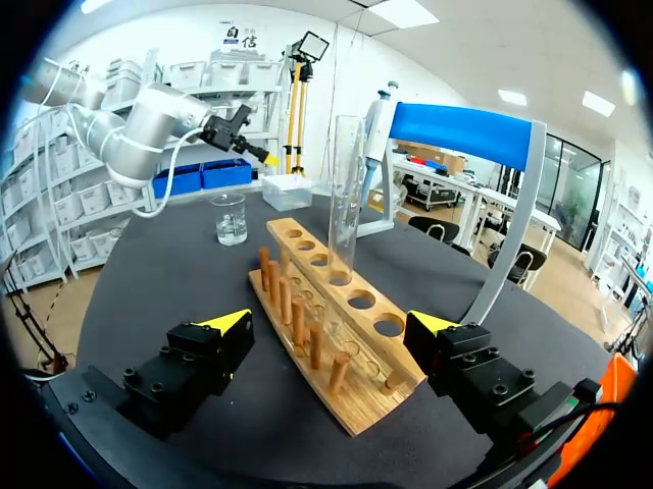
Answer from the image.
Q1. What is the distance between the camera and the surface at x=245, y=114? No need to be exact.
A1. 38 cm.

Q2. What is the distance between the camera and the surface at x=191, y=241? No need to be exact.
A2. 37 cm.

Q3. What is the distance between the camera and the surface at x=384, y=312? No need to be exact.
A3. 14 cm.

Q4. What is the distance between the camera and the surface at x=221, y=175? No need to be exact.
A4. 149 cm.

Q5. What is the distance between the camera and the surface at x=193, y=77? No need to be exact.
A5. 103 cm.

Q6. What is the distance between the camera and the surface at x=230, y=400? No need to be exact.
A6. 13 cm.

